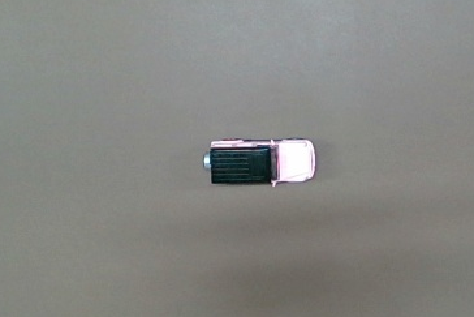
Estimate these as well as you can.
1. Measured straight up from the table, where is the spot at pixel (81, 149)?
0.0 inches
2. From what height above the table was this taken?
24.6 inches
